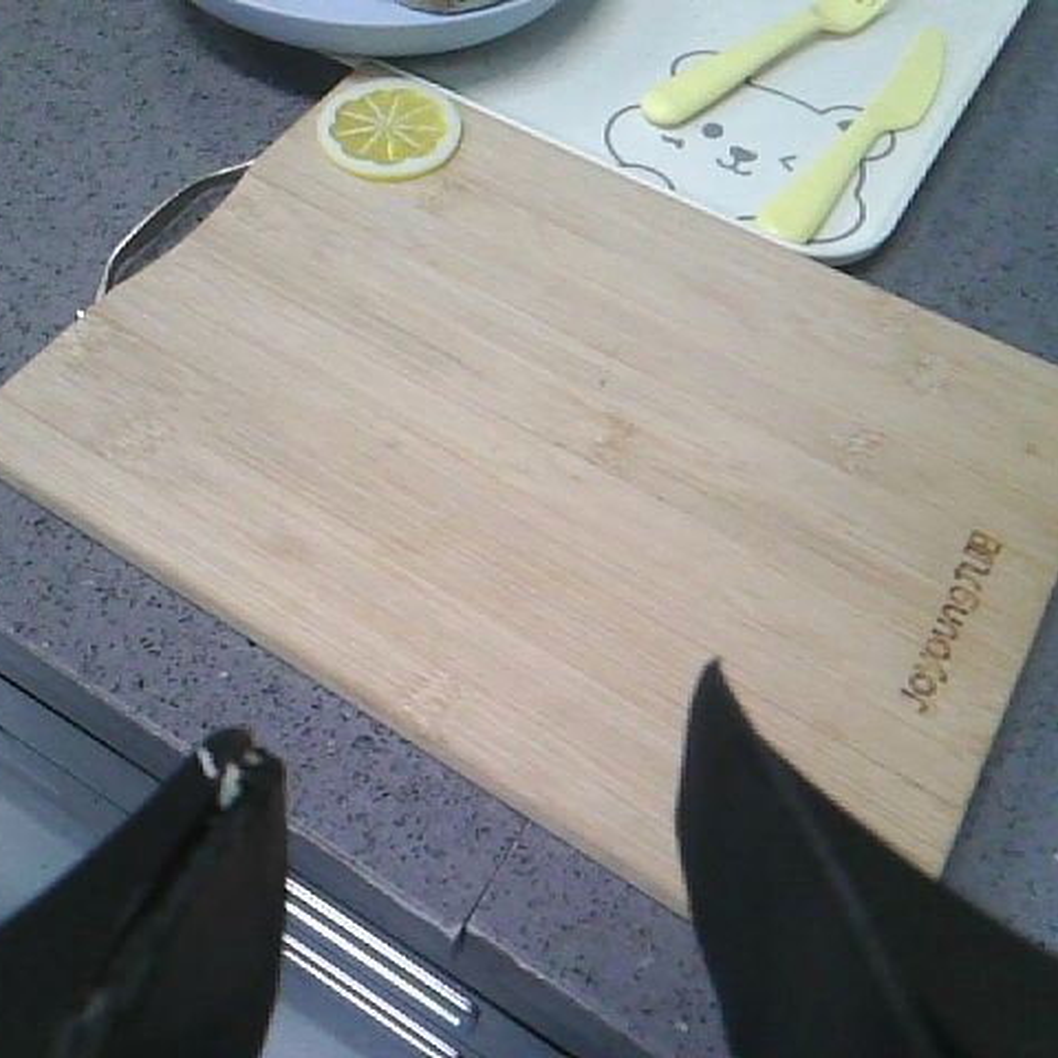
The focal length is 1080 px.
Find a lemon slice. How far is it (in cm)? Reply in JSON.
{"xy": [384, 126], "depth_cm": 44.5}
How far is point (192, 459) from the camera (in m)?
0.362
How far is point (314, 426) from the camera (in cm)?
37.0
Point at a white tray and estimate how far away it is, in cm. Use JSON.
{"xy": [571, 76], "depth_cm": 49.4}
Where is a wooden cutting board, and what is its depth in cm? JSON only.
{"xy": [497, 435], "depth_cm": 37.0}
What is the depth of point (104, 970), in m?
0.071
